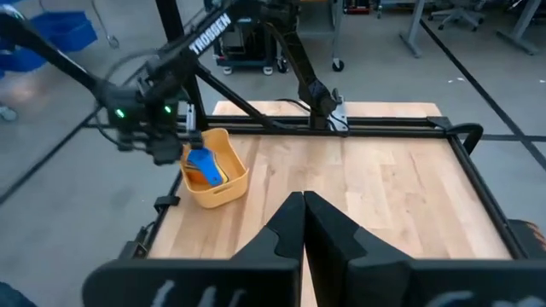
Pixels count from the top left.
Q: Camera-to-point <515, 111> range? Answer in a sentence.
A: The depth is 2.15 m.
Q: Who's closer to the camera, point <311, 53> or the measuring cups located at <202, 166>? Answer in a sentence.
A: The measuring cups located at <202, 166> are closer to the camera.
Q: depth from camera for point <472, 54>
Tell me briefly.
A: Roughly 2.91 m.
Q: Camera distance of point <34, 12>? Tell me briefly.
A: Around 3.05 m.
Q: Which sits in front relative to the camera, point <144, 31> or point <426, 63>? Answer in a sentence.
A: Point <426, 63> is closer to the camera.
